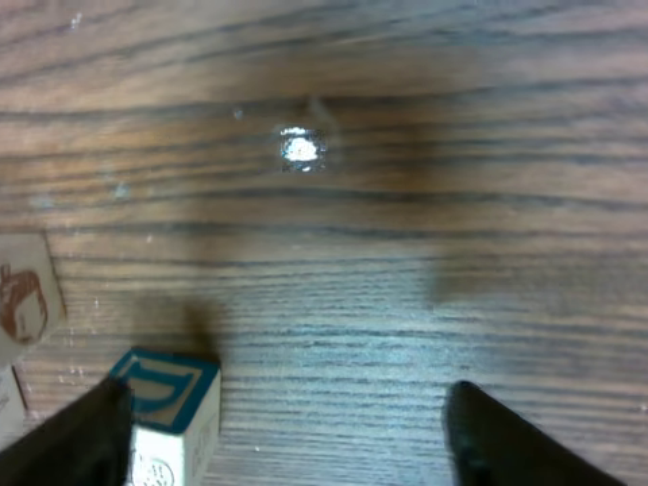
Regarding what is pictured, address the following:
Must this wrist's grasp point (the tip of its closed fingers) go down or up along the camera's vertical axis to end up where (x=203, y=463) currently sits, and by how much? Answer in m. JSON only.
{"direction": "down", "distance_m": 0.029}

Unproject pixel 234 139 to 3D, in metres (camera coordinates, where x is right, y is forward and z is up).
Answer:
(-0.022, 0.108, 0.026)

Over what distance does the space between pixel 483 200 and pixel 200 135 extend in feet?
0.23

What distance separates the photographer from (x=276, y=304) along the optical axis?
12.2cm

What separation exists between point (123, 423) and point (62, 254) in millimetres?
62

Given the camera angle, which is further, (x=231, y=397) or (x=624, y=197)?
(x=231, y=397)

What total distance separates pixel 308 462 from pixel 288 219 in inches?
3.22

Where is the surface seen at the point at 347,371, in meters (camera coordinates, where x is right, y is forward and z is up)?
(0.007, 0.127, -0.037)

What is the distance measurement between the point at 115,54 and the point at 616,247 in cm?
12.9

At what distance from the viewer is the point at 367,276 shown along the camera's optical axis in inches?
4.59

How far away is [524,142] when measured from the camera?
3.99 inches

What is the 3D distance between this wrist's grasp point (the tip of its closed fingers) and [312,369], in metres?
0.03

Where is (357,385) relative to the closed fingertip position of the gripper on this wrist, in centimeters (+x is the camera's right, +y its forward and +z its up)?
(1.5, 3.4, -0.7)

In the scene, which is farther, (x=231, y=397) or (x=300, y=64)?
(x=231, y=397)

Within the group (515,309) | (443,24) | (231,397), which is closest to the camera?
(443,24)

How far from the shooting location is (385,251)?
114mm

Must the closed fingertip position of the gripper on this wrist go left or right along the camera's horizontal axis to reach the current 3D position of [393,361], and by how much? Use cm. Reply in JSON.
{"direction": "right", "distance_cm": 2.5}

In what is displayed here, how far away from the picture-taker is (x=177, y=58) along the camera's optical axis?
0.10 metres

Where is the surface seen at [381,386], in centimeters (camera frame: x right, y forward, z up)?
(1.6, 12.8, -4.2)

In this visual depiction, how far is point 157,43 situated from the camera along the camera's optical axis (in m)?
0.10

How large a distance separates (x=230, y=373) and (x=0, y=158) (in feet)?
0.29

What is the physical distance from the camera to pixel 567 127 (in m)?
0.10

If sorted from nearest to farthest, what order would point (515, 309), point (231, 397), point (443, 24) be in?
point (443, 24)
point (515, 309)
point (231, 397)

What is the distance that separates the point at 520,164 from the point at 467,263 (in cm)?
2.7

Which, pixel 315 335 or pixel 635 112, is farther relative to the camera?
pixel 315 335

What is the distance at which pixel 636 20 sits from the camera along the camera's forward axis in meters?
0.09

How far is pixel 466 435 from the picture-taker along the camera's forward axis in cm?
8.6
